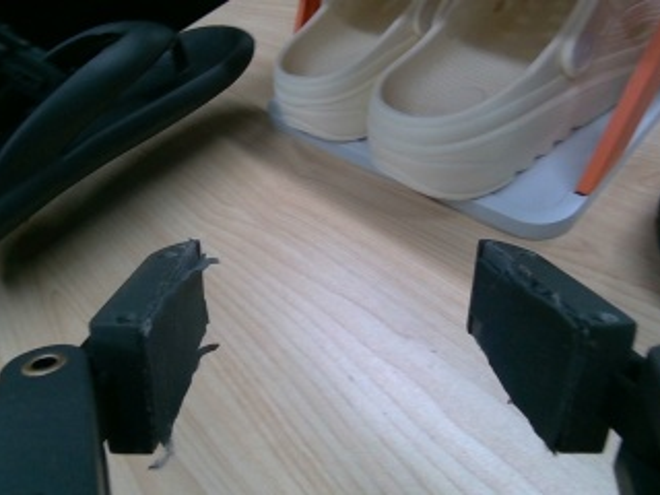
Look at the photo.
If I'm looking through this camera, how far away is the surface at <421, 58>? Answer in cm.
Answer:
26.5 centimeters
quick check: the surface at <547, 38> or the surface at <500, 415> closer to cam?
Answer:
The surface at <500, 415>
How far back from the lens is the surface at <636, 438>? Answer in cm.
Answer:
6.8 centimeters
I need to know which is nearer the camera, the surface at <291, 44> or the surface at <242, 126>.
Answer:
The surface at <291, 44>
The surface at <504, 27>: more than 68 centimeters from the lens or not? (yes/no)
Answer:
No
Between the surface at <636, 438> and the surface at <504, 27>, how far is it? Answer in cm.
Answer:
29.2 centimeters
